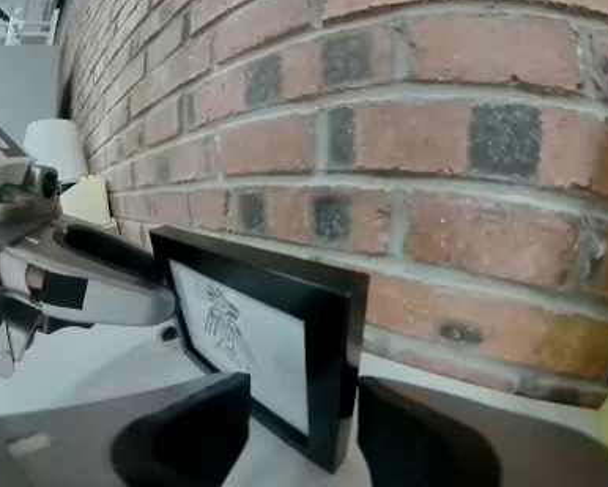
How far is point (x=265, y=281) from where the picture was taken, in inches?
About 3.4in.
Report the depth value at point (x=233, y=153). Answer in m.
It's 0.222m away.
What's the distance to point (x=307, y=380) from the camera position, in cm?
I'd estimate 8.6cm.
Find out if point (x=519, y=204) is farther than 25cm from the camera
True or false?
false
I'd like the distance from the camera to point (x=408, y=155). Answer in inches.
Estimated at 5.6in.
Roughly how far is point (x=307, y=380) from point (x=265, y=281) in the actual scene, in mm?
Best guess: 44mm.
